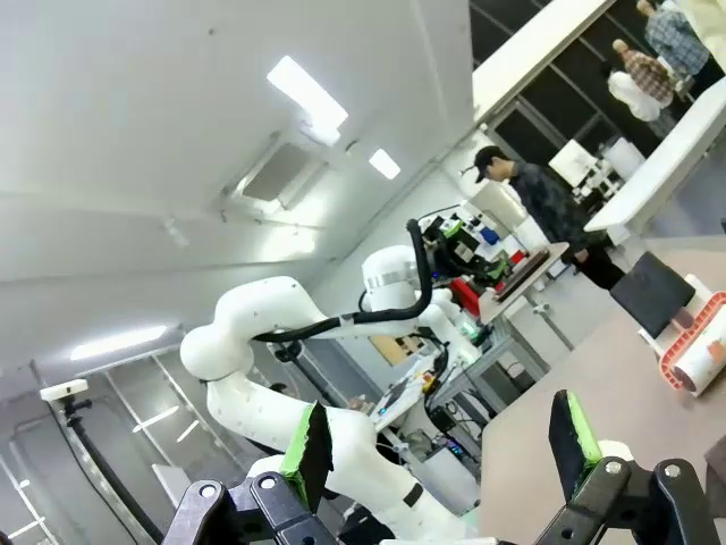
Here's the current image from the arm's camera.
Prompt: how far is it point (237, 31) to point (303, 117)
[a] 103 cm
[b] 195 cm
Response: [a]

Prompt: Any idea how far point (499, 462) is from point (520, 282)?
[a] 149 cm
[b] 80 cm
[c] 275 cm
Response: [a]

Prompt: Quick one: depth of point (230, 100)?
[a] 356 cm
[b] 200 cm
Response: [b]

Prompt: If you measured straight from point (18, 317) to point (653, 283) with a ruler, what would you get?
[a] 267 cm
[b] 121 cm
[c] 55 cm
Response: [a]

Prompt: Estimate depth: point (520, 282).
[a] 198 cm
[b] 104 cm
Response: [a]

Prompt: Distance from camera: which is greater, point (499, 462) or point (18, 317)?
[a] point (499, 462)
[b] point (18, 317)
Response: [b]

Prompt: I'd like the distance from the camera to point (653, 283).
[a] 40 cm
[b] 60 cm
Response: [a]

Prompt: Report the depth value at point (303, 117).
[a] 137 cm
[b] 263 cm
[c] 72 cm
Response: [b]

